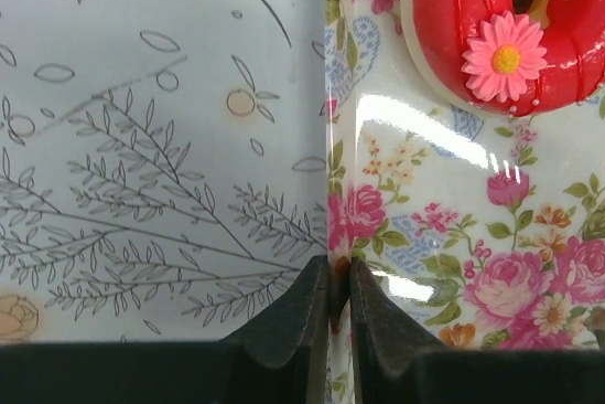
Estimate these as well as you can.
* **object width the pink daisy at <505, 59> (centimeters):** 2.2
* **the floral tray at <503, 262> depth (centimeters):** 15.9
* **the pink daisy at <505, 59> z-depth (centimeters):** 10.9
